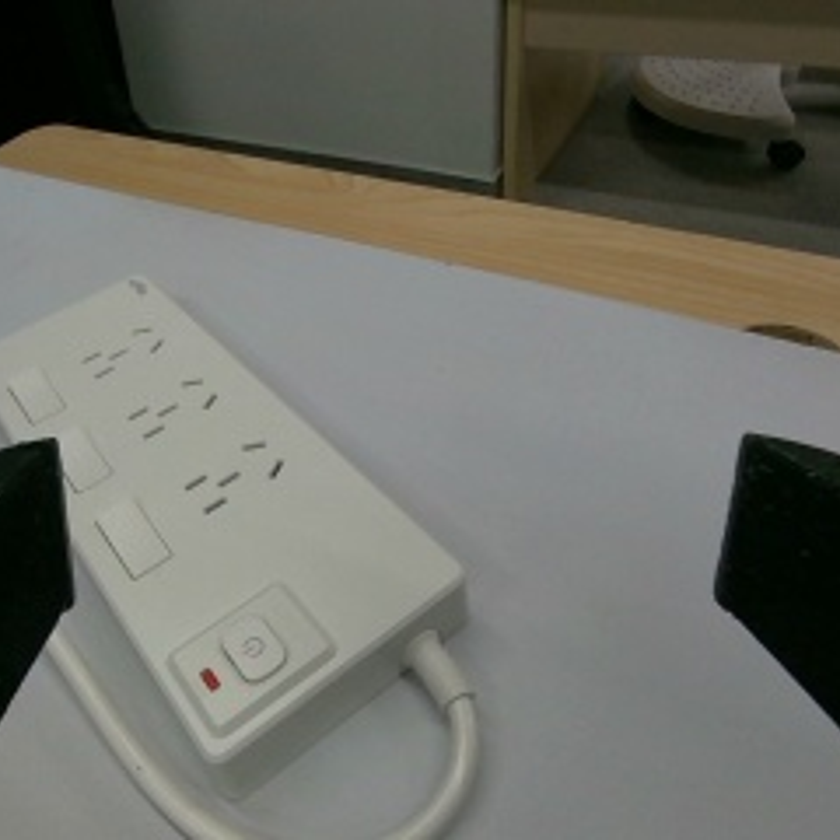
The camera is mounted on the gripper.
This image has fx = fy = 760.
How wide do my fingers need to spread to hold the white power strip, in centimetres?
About 8.4 centimetres.

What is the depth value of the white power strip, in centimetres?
About 21.7 centimetres.

